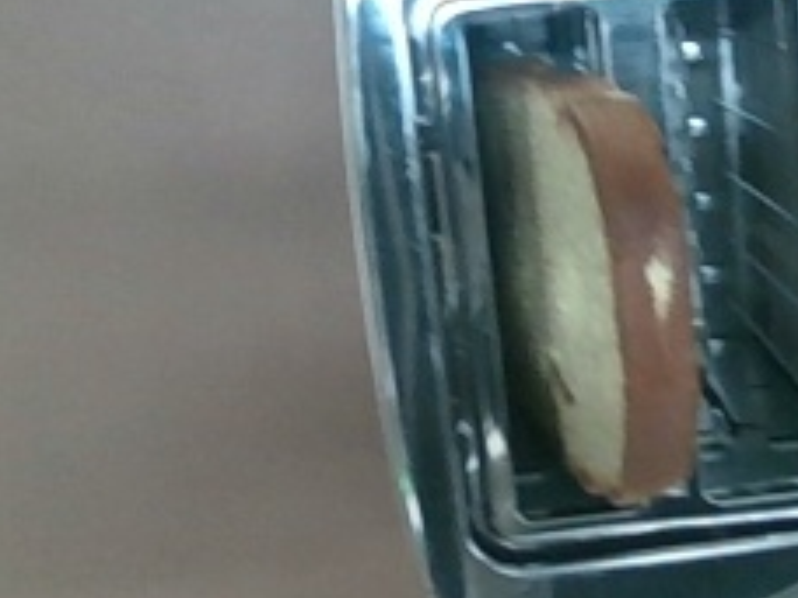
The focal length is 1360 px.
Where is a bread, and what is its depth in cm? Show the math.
Position in the image: (579, 197)
Edge pixels: (569, 74), (622, 501)
Apparent size = √((622 - 569)² + (501 - 74)²) = 430 px
Physical size ≈ 10.5 cm
Distance = focal length · physical size / apparent size = 1360 · 10.5 / 430 = 33.2 cm
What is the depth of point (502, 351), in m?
0.402
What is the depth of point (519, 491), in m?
0.373
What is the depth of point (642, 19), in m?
0.350
